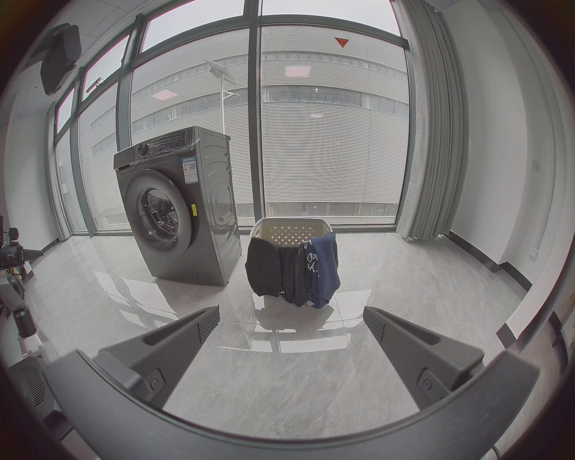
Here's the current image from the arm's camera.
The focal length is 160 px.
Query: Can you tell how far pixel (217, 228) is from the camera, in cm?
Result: 75.6 cm
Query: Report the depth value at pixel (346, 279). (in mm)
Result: 890 mm
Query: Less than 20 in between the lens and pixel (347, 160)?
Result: no
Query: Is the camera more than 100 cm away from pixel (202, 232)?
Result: no
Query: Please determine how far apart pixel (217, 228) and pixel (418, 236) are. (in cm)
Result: 170.5 cm
